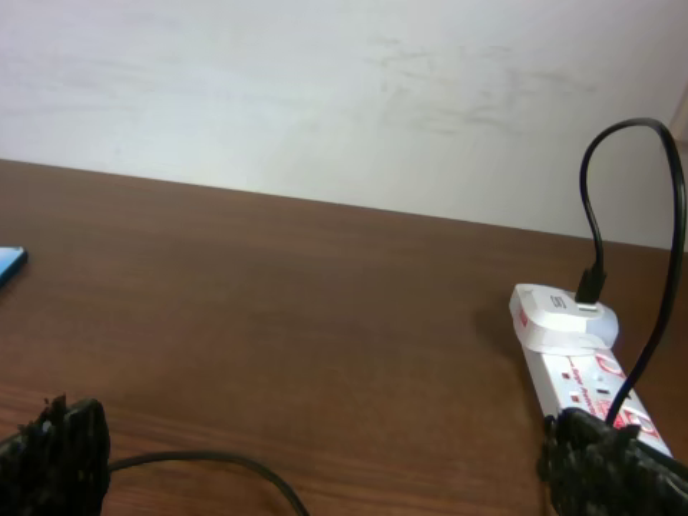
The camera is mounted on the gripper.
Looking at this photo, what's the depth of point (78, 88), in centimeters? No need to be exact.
about 58cm

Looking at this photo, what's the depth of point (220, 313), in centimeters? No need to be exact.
about 40cm

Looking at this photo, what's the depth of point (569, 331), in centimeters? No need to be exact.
about 35cm

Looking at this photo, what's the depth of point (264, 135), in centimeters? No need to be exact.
about 59cm

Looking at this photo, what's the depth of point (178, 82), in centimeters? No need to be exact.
about 57cm

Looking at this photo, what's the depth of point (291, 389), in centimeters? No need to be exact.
about 33cm

